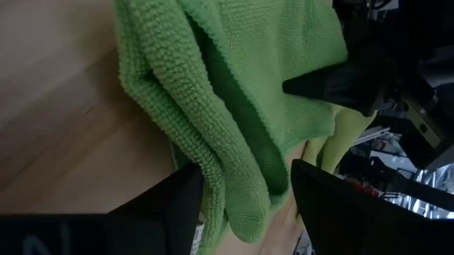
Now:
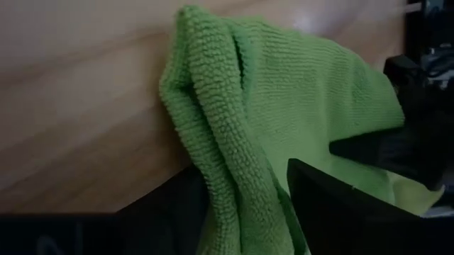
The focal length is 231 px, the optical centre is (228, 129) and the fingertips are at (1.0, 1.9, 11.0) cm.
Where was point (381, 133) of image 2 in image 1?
[328, 68]
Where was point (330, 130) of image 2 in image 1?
[283, 72]
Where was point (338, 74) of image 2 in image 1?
[289, 14]
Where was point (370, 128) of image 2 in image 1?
[318, 65]
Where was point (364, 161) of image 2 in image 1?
[313, 96]
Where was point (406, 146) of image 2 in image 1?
[349, 79]
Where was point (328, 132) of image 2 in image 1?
[281, 74]
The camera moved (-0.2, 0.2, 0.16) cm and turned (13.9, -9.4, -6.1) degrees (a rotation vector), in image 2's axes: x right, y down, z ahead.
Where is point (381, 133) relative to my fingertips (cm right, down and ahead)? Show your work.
Match in image 1: (328, 68)
Lens distortion: small
Without the rotation = (328, 68) rotated by (-13.9, 9.4, 6.1) degrees = (377, 136)
Disparity in x = 377 - 381 = -4 px, too small to triangulate
Depth ≈ 17.4 cm
Right of the camera ≈ 11.7 cm
Down from the camera ≈ 0.3 cm
From the fingertips = (right, down, depth) - fingertips = (11.7, 0.3, 17.4) - (1.0, 1.9, 11.0) = (10.7, -1.6, 6.4) cm
Would the fingertips close on that exact spot? no
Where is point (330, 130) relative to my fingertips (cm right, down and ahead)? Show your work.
Match in image 1: (283, 72)
Lens distortion: small
Without the rotation = (283, 72) rotated by (-13.9, 9.4, 6.1) degrees = (326, 136)
Disparity in y = 136 - 130 = 6 px, too small to triangulate
Depth ≈ 16.9 cm
Right of the camera = (x - centre x) * depth / focal length = (330 - 228) * 16.9 / 231 = 7.5 cm
Down from the camera = (y - centre y) * depth / focal length = (130 - 129) * 16.9 / 231 = 0.1 cm
From the fingertips = (right, down, depth) - fingertips = (7.5, 0.1, 16.9) - (1.0, 1.9, 11.0) = (6.5, -1.8, 5.9) cm
Would the fingertips close on that exact spot? no
